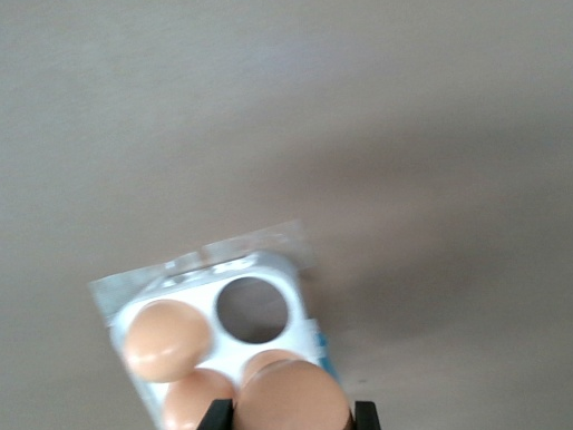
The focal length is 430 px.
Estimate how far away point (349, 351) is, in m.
0.277
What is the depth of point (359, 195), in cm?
24.4
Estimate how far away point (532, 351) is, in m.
0.283
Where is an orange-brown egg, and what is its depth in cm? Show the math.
Pixel: (191, 394)
Endpoints: (164, 427), (220, 373)
Size in the image = √((220 - 164)² + (427 - 373)²) = 78 px
Real size ≈ 4.0 cm
Depth = focal length × real size / size in the image = 430 × 4.0 / 78 = 22.1 cm
